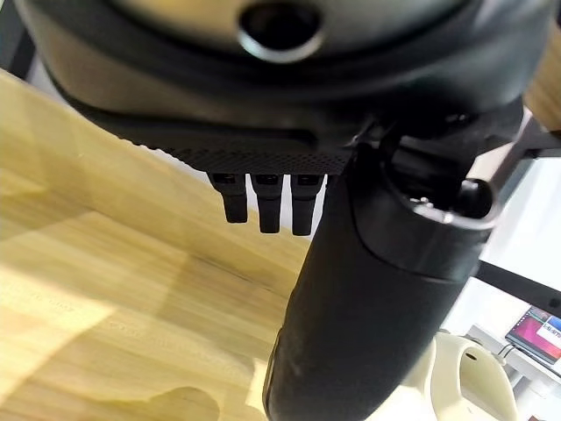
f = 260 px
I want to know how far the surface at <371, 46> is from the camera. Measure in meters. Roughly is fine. approx. 0.04 m
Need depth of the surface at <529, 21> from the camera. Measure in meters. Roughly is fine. approx. 0.04 m
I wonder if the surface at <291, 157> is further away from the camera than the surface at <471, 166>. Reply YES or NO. YES
